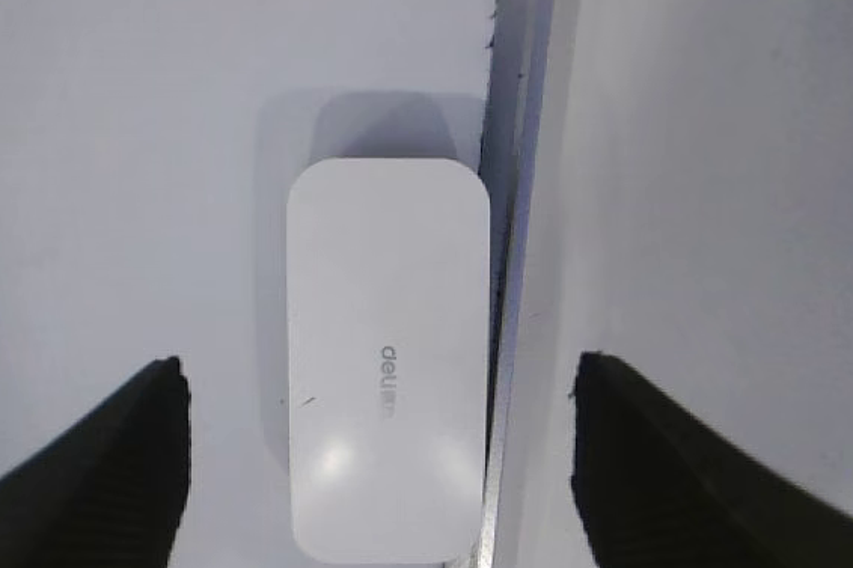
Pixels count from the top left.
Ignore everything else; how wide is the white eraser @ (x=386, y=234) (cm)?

6.1 centimeters.

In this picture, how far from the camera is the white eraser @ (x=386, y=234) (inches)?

8.8 inches.

